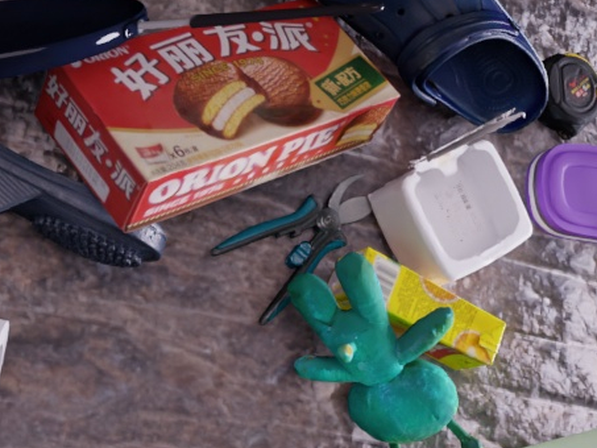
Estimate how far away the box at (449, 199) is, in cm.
95.3
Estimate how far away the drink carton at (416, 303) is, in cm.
95.3
